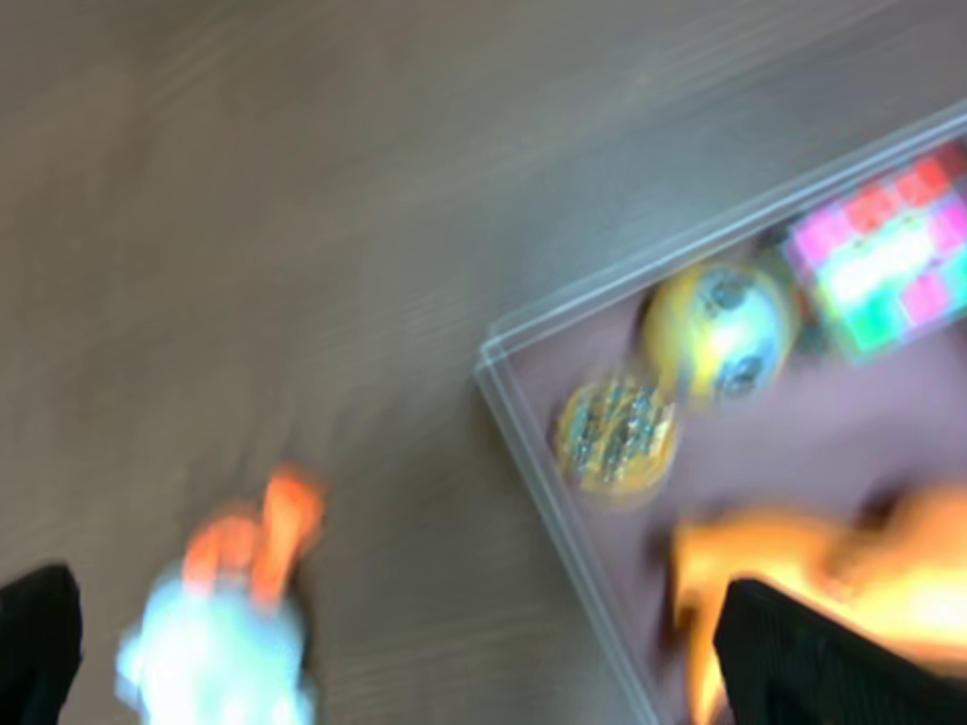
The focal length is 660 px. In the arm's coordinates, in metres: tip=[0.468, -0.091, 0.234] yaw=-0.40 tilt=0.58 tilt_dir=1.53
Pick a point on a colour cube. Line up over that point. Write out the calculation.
Colour cube: at (905, 254)
Where the gripper would land: (509, 471)
Gap right in the image ≈ 0.154 m
Gap up in the image ≈ 0.089 m
Image right, in the arm's axes = (cos(yaw), sin(yaw)) = (cos(-0.40), sin(-0.40)) = (0.921, -0.389)
Image up, in the arm's axes = (-sin(yaw), cos(yaw)) = (0.389, 0.921)
Move = gap right * image right + gap up * image up = 0.154 * (0.921, -0.389) + 0.089 * (0.389, 0.921) = (0.176, 0.022) m
New position = tip + move = (0.468, -0.091) + (0.176, 0.022) = (0.644, -0.069) m
Length of the move = sqrt(0.176^2 + 0.022^2) = 0.177 m
Lined up to begin with (within 0.02 m)? 0.177 >= 0.02, so no
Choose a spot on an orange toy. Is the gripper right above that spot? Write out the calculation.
Orange toy: at (931, 581)
Where the gripper would land: (509, 471)
Gap right in the image ≈ 0.156 m
Gap up in the image ≈ -0.032 m
Image right, in the arm's axes = (cos(yaw), sin(yaw)) = (cos(-0.40), sin(-0.40)) = (0.921, -0.389)
Image up, in the arm's axes = (-sin(yaw), cos(yaw)) = (0.389, 0.921)
Move = gap right * image right + gap up * image up = 0.156 * (0.921, -0.389) + (-0.032) * (0.389, 0.921) = (0.131, -0.090) m
New position = tip + move = (0.468, -0.091) + (0.131, -0.090) = (0.599, -0.181) m
Length of the move = sqrt(0.131^2 + (-0.090)^2) = 0.159 m
Lined up (within 0.02 m)? 0.159 >= 0.02, so no
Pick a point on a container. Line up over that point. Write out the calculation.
Container: at (917, 413)
Where the gripper would land: (509, 471)
Gap right in the image ≈ 0.181 m
Gap up in the image ≈ 0.030 m
Image right, in the arm's axes = (cos(yaw), sin(yaw)) = (cos(-0.40), sin(-0.40)) = (0.921, -0.389)
Image up, in the arm's axes = (-sin(yaw), cos(yaw)) = (0.389, 0.921)
Move = gap right * image right + gap up * image up = 0.181 * (0.921, -0.389) + 0.030 * (0.389, 0.921) = (0.178, -0.043) m
New position = tip + move = (0.468, -0.091) + (0.178, -0.043) = (0.646, -0.134) m
Length of the move = sqrt(0.178^2 + (-0.043)^2) = 0.183 m
Lined up to begin with (within 0.02 m)? 0.183 >= 0.02, so no
